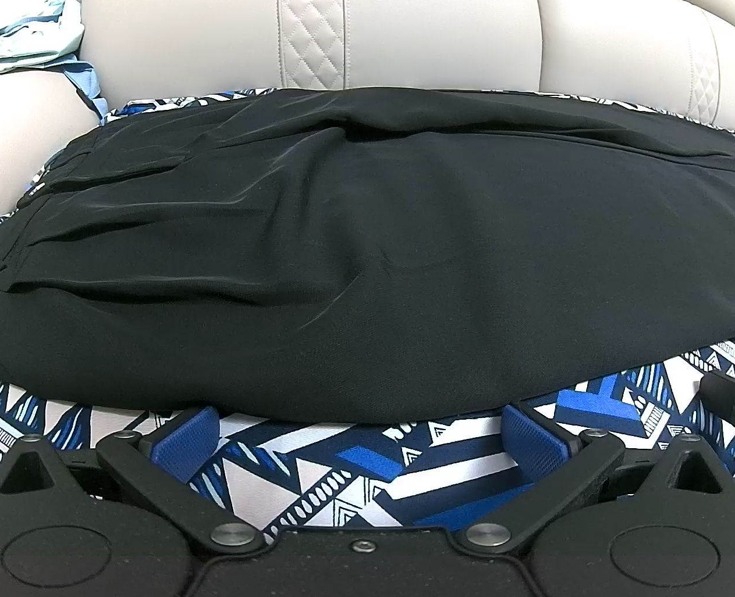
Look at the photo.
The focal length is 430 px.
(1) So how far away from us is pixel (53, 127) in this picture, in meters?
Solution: 0.379 m.
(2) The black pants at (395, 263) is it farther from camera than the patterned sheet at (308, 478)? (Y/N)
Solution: Y.
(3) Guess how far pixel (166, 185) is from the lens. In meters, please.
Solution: 0.219 m.
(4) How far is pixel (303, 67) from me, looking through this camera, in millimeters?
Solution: 498 mm.
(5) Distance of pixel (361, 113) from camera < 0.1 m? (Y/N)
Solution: N.
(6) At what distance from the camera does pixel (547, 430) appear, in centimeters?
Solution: 10.4 cm.
